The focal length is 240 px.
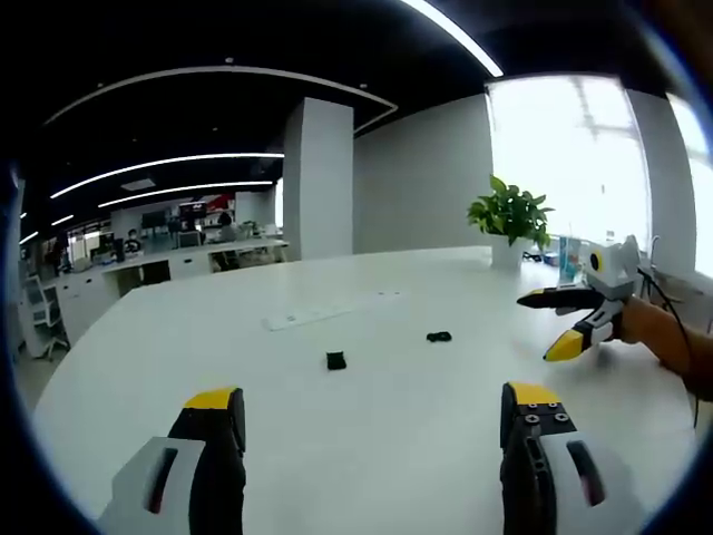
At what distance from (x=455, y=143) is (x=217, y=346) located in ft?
9.35

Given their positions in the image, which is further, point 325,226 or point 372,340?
point 325,226

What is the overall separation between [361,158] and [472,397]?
383.5 cm

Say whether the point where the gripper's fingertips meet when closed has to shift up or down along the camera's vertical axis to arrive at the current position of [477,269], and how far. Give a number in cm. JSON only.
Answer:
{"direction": "up", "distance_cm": 9.5}

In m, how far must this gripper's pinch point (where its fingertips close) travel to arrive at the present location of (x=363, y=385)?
0.10

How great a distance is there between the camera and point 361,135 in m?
3.31

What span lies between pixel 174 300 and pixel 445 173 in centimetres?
274.5

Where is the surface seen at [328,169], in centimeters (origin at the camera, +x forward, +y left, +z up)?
(245.0, 45.3, 127.1)

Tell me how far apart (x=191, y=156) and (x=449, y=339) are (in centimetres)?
483.3

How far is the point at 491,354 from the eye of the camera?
0.25 metres

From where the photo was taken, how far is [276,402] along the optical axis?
0.18m

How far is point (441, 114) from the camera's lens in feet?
7.33

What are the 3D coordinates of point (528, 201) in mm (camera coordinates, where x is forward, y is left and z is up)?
(724, -624, 313)

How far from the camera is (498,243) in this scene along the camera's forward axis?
0.81 metres

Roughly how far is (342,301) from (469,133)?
2.61m

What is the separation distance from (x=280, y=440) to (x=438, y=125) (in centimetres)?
310.6

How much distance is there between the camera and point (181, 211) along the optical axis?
305.0 centimetres

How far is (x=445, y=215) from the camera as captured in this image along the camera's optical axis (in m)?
2.56

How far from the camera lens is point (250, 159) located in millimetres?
4202

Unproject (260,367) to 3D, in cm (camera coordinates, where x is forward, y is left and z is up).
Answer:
(23.4, 12.1, -9.6)

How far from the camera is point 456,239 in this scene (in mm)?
2504

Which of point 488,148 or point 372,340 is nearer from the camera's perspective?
point 372,340

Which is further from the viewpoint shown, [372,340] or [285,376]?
[372,340]

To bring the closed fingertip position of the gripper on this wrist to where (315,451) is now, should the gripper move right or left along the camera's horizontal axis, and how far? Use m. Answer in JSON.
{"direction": "left", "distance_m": 0.035}

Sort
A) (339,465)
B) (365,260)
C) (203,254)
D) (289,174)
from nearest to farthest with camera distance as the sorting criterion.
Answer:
(339,465) → (365,260) → (203,254) → (289,174)

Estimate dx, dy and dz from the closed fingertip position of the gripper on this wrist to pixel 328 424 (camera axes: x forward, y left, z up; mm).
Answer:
(38, 29, -63)

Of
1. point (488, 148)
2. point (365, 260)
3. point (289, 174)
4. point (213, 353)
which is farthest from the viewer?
point (289, 174)
